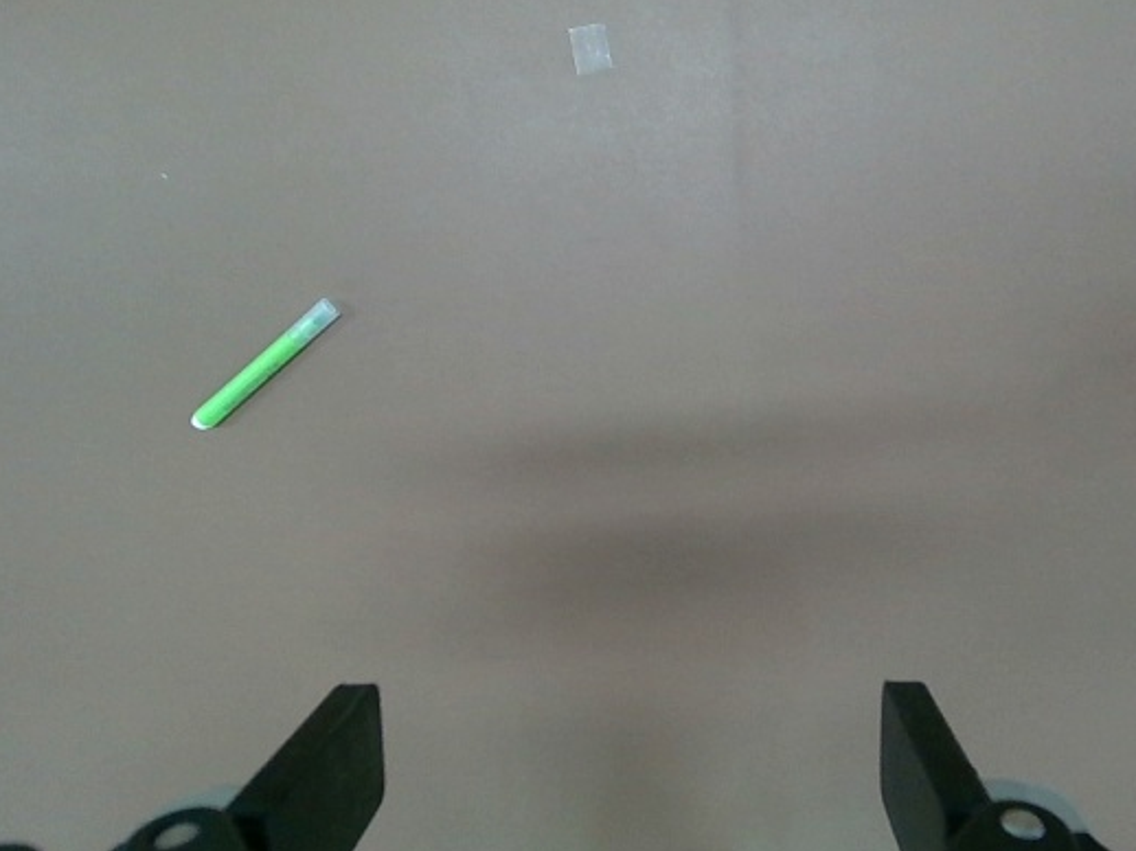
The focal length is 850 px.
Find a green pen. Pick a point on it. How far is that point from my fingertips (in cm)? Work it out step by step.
Where the fingertips would meet: pixel (633, 703), depth ~ 16.4 cm
Green pen: pixel (262, 362), depth ~ 59.9 cm
Ahead = object depth - fingertip depth = 59.9 - 16.4 = 43.5 cm
Right of the fingertips ~ -29.1 cm
Down from the fingertips ~ -7.6 cm
Straight-line distance = sqrt(ahead**2 + right**2 + down**2) = sqrt(43.5**2 + (-29.1)**2 + (-7.6)**2) = 52.9 cm
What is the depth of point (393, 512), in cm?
62.4
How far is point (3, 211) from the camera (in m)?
0.591
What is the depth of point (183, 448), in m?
0.618
